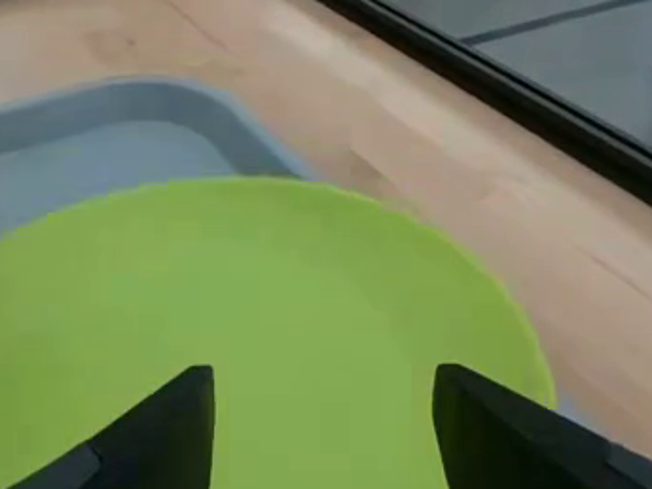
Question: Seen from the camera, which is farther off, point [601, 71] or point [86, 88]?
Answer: Point [601, 71].

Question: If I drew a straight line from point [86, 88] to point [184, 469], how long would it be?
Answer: ~13.3 in.

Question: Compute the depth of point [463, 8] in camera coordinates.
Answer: ~100.7 in.

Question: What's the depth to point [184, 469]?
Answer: ~3.1 in.

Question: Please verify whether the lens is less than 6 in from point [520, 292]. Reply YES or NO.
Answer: NO.

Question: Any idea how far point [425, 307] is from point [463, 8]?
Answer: ~100.5 in.

